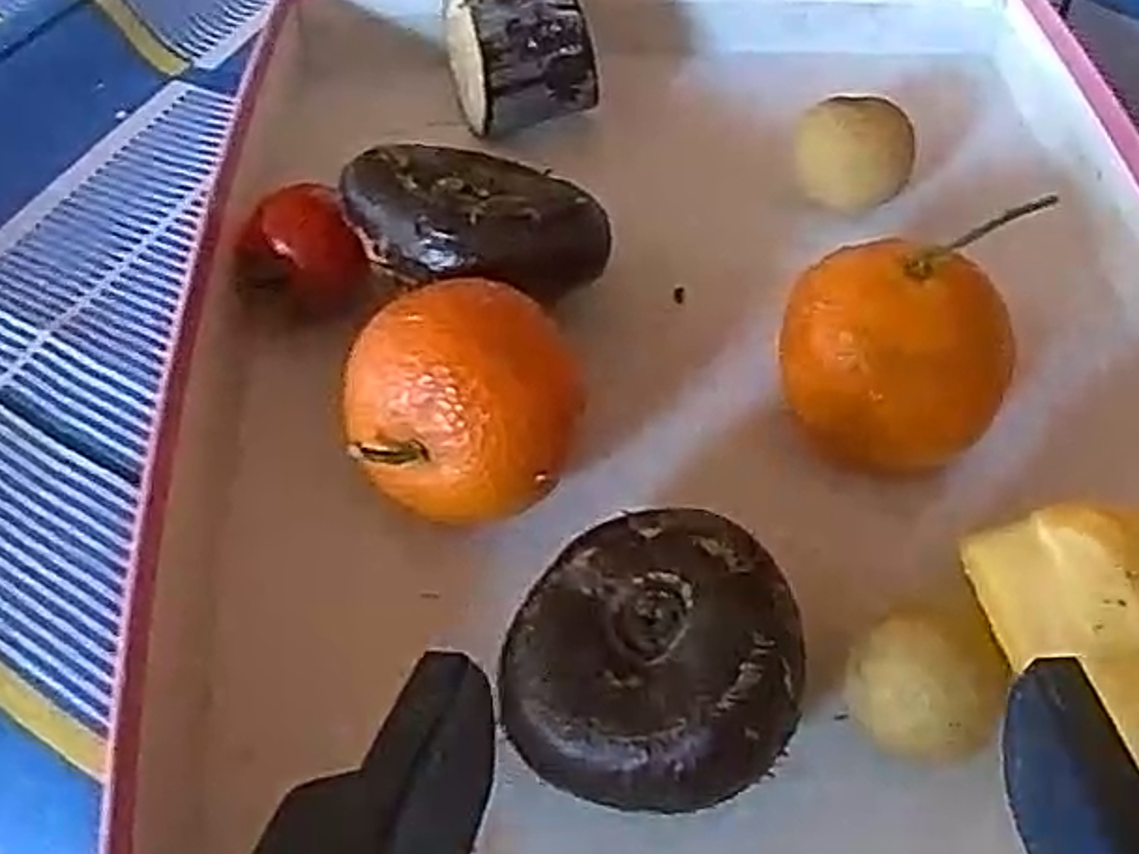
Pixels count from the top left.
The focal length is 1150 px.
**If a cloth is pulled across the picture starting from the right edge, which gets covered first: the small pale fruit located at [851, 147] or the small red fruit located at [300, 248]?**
The small pale fruit

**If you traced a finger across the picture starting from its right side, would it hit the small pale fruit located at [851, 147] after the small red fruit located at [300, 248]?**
No

